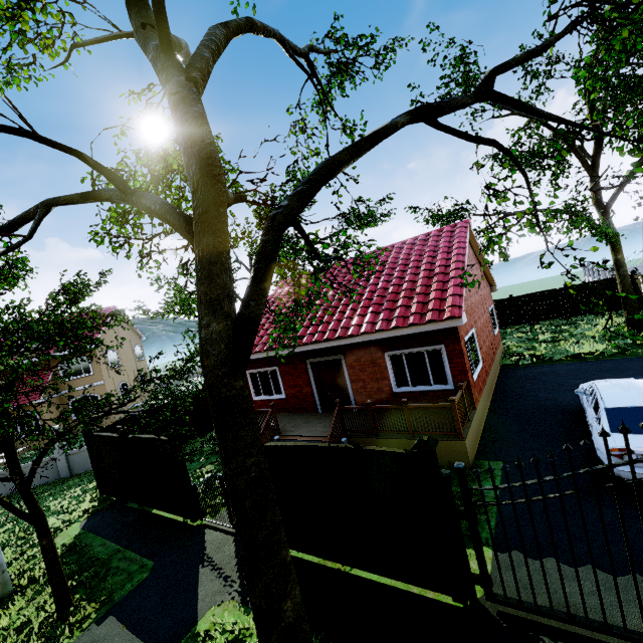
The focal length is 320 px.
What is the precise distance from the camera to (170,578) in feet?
23.2

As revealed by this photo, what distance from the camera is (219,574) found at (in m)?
6.83

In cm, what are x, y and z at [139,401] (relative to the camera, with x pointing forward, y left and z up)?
(3052, 1731, -758)

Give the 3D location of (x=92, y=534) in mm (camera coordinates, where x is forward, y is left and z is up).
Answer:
(9719, 6909, -6454)

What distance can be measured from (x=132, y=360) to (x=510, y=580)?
33.8 metres

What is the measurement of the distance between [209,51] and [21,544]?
580 inches

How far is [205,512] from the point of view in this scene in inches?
345

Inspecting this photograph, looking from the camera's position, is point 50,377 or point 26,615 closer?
point 26,615

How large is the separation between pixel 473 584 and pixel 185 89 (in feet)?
25.7

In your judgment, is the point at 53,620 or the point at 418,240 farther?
the point at 418,240

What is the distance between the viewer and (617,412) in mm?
7496

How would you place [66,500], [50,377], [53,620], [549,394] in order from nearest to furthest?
[53,620] < [549,394] < [66,500] < [50,377]

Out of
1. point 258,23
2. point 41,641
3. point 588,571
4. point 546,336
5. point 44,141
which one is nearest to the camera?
point 44,141

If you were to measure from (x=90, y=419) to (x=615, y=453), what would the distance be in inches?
403

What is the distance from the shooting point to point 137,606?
6543 millimetres

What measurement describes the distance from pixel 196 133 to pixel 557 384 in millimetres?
13915

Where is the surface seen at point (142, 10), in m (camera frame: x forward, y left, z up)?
(4.43, 2.47, 4.28)

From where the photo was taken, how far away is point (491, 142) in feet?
14.2

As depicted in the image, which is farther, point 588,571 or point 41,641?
point 41,641

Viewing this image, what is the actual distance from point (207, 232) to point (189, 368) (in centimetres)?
423

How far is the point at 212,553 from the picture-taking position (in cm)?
755

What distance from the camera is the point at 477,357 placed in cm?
1151

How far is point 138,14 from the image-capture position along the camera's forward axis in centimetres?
440
